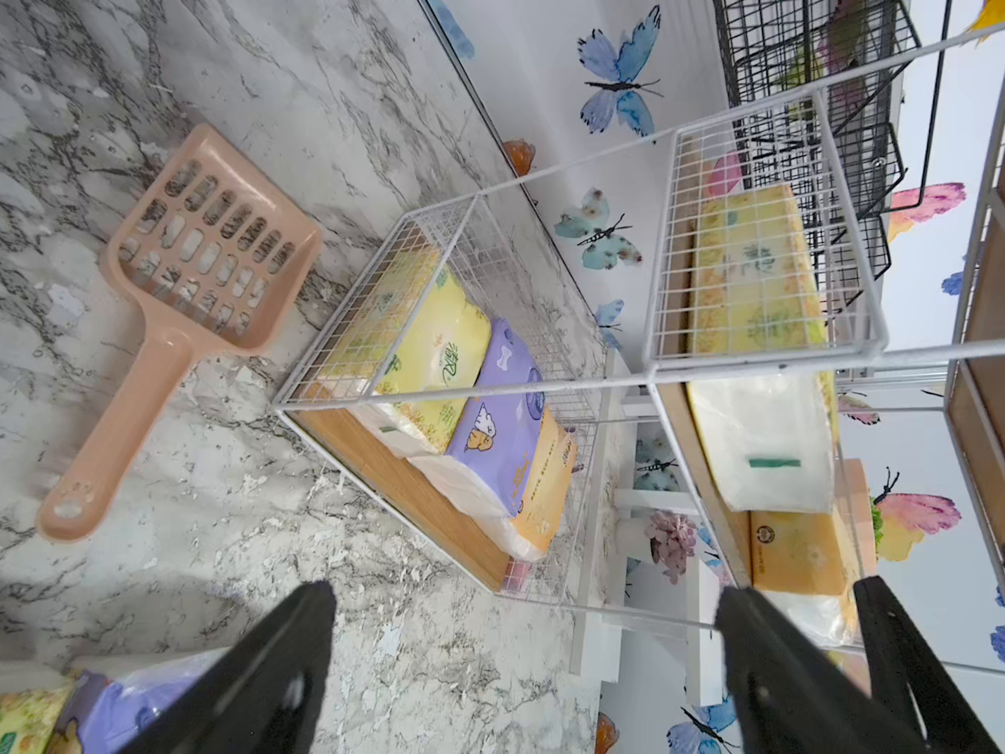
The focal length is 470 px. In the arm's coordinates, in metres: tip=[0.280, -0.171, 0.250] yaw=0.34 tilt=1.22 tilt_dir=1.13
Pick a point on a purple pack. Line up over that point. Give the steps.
Purple pack: at (502, 414)
Spot straight below the gripper: (53, 545)
Gap right in the picture ~ 0.243 m
Gap up in the picture ~ 0.071 m
Picture right, in the arm's axes = (cos(yaw), sin(yaw)) = (cos(0.34), sin(0.34)) = (0.943, 0.333)
Picture up, in the arm's axes = (-sin(yaw), cos(yaw)) = (-0.333, 0.943)
Move = gap right * picture right + gap up * picture up = 0.243 * (0.943, 0.333) + 0.071 * (-0.333, 0.943) = (0.206, 0.148) m
Goal = tip + move = (0.280, -0.171) + (0.206, 0.148) = (0.486, -0.023) m
Length of the move = sqrt(0.206**2 + 0.148**2) = 0.254 m
Lined up to begin with (within 0.02 m)? 0.254 >= 0.02, so no
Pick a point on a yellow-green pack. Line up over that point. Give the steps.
Yellow-green pack: at (428, 356)
Spot straight below the gripper: (53, 545)
Gap right in the picture ~ 0.168 m
Gap up in the picture ~ 0.103 m
Picture right, in the arm's axes = (cos(yaw), sin(yaw)) = (cos(0.34), sin(0.34)) = (0.943, 0.333)
Picture up, in the arm's axes = (-sin(yaw), cos(yaw)) = (-0.333, 0.943)
Move = gap right * picture right + gap up * picture up = 0.168 * (0.943, 0.333) + 0.103 * (-0.333, 0.943) = (0.124, 0.153) m
Goal = tip + move = (0.280, -0.171) + (0.124, 0.153) = (0.404, -0.018) m
Length of the move = sqrt(0.124**2 + 0.153**2) = 0.197 m
Lined up to begin with (within 0.02 m)? 0.197 >= 0.02, so no
